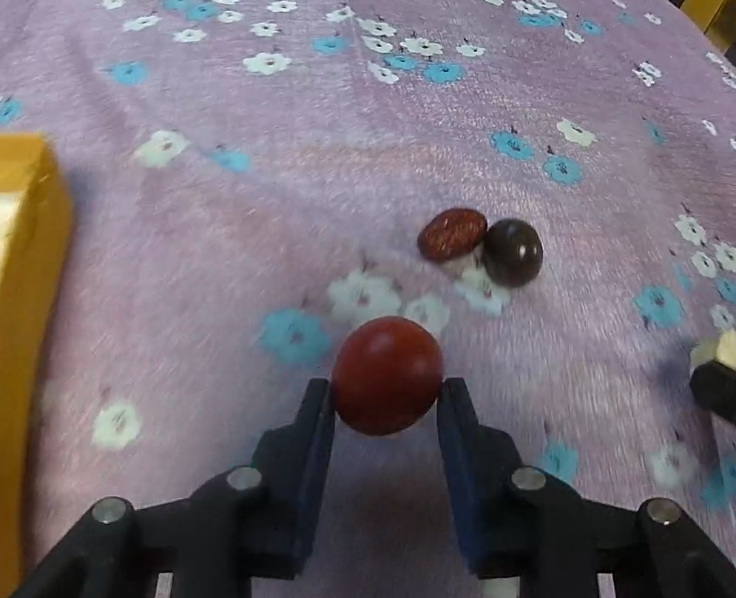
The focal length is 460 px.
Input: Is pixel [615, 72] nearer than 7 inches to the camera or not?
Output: no
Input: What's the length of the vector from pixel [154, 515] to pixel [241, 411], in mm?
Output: 69 millimeters
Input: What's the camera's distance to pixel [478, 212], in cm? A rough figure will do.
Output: 18 centimeters
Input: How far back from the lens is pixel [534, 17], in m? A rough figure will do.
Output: 0.31 meters
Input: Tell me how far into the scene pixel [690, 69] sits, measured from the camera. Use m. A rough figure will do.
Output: 0.34 meters
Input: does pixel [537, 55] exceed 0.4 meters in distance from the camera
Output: no
